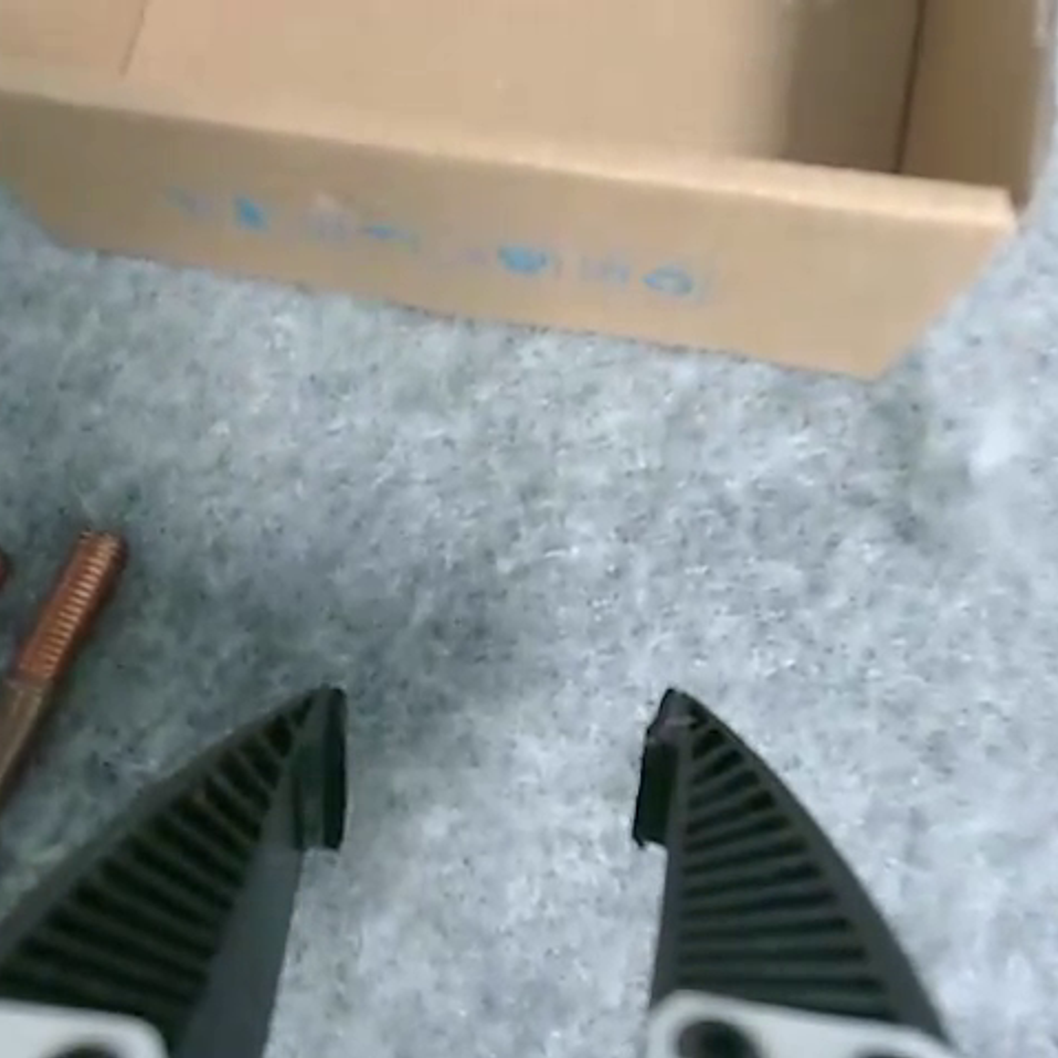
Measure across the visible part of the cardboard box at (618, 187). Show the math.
Real size ≈ 15.4 cm
Edges: (5, 187), (1032, 187)
Size in the image = 1032 − 5 = 1027 px
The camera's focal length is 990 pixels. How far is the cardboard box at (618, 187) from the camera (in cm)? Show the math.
Depth = focal length × real size / size in the image = 990 × 15.4 / 1027 = 14.8 cm
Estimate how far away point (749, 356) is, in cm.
17.0
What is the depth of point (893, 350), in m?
0.157
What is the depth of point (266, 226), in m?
0.162
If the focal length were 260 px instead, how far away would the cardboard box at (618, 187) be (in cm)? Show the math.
Depth = focal length × real size / size in the image = 260 × 15.4 / 1027 = 3.9 cm
